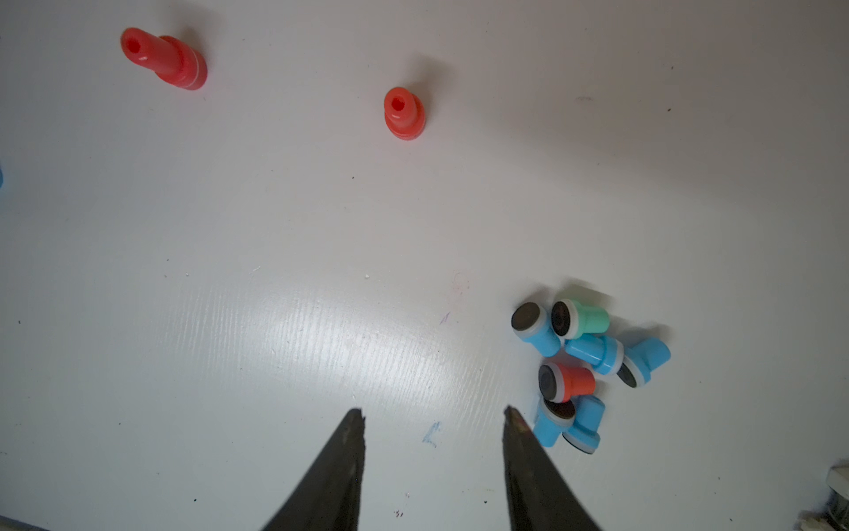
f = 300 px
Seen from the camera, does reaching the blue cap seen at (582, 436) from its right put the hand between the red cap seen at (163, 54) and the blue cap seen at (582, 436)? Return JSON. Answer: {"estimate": "no"}
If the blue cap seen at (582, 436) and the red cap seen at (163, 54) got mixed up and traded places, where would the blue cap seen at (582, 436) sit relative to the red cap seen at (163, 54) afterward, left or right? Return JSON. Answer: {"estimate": "left"}
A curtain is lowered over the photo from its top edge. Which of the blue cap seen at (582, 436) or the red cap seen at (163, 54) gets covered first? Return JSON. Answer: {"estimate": "the red cap"}
